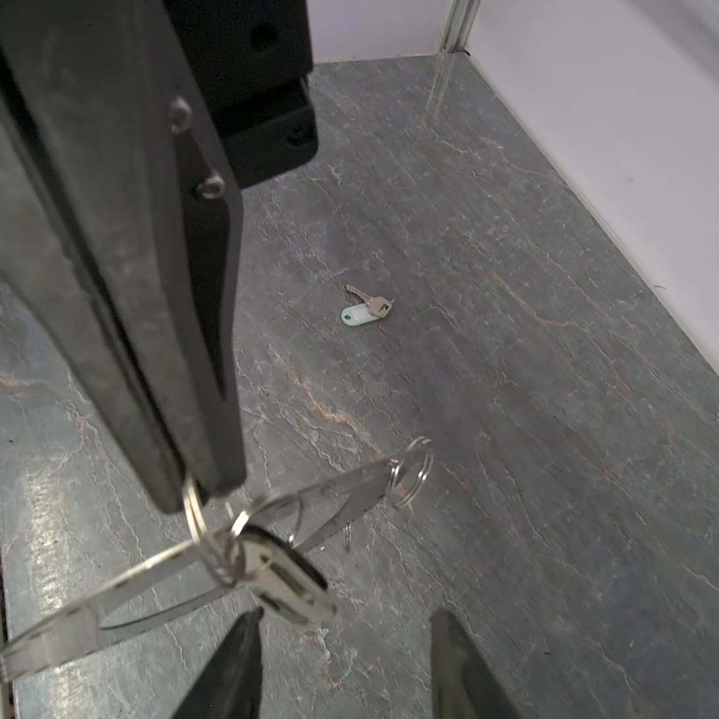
The gripper must shift which way to line up with the white tag @ column 365, row 313, left or right?
Answer: Right
The black tag @ column 287, row 577 within 1.6 in of the fingers' ends? True or false?
Answer: True
Does the TCP fall short of the white tag @ column 365, row 313 after 6 in along its heading? True or false?
Answer: True
